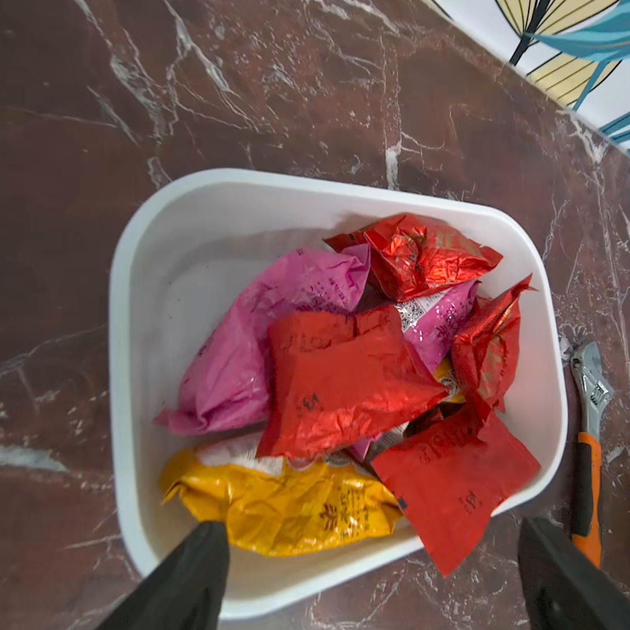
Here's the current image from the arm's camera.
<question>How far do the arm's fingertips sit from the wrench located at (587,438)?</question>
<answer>0.320 metres</answer>
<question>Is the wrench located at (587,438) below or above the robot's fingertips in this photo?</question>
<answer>above</answer>
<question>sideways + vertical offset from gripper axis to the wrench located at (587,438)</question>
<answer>right 0.194 metres, down 0.159 metres</answer>
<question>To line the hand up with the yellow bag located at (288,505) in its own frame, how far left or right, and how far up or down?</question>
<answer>left 0.036 metres, down 0.055 metres</answer>
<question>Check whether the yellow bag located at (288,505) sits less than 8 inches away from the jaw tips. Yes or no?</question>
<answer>yes</answer>
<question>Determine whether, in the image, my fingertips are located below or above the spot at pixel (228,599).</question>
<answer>above</answer>
